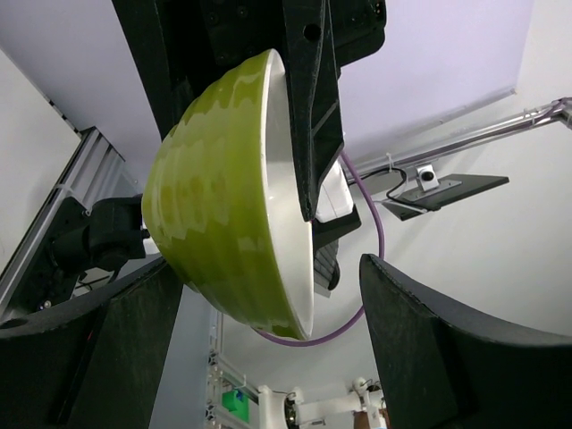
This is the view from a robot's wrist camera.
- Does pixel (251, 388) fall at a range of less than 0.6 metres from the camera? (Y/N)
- N
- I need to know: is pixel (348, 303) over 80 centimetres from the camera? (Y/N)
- Y
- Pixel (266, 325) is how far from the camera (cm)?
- Looks like 12.0 centimetres.
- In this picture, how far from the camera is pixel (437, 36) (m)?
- Roughly 0.659 metres.
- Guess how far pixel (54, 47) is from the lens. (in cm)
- The camera is 57.1 centimetres from pixel (54, 47).
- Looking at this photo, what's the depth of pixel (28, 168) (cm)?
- It's about 50.5 centimetres away.
